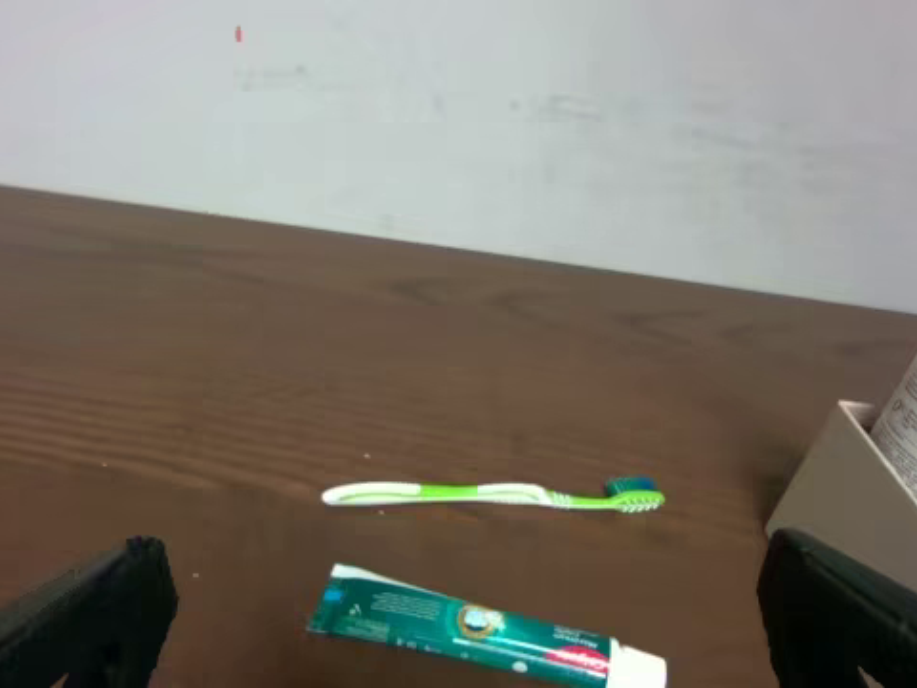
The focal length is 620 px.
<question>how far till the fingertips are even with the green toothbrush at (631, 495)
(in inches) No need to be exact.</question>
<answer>about 8 in</answer>
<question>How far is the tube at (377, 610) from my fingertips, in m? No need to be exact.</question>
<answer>about 0.18 m</answer>
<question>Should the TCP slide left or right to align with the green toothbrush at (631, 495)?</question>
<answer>right</answer>
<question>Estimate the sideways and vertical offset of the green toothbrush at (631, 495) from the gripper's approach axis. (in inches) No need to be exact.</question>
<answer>right: 4 in / down: 6 in</answer>
